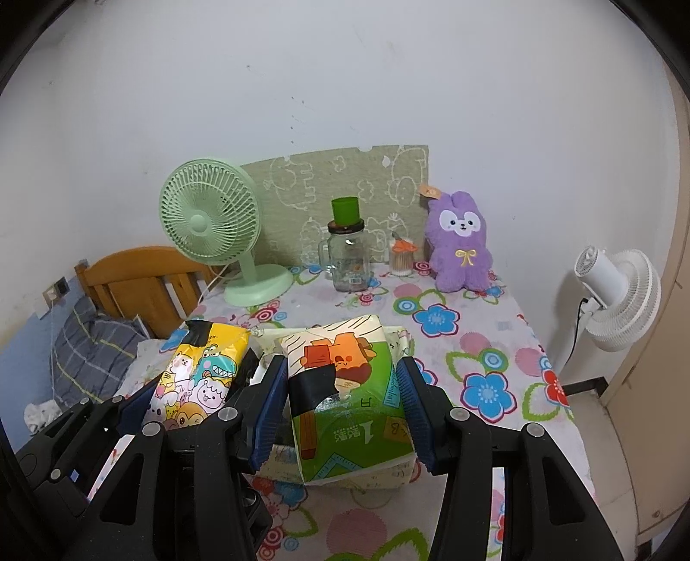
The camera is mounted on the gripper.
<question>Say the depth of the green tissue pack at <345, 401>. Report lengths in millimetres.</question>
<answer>About 100 mm.</answer>
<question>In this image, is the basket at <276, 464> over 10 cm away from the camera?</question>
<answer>Yes.</answer>
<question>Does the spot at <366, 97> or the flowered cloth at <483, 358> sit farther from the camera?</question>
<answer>The spot at <366, 97> is the more distant one.</answer>
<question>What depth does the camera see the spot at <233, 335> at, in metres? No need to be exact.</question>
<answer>Roughly 0.13 m from the viewpoint.</answer>
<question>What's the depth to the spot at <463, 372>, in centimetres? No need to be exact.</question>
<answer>The camera is 33 cm from the spot at <463, 372>.</answer>
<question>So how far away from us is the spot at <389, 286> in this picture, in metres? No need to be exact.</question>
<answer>Estimated at 0.55 m.</answer>
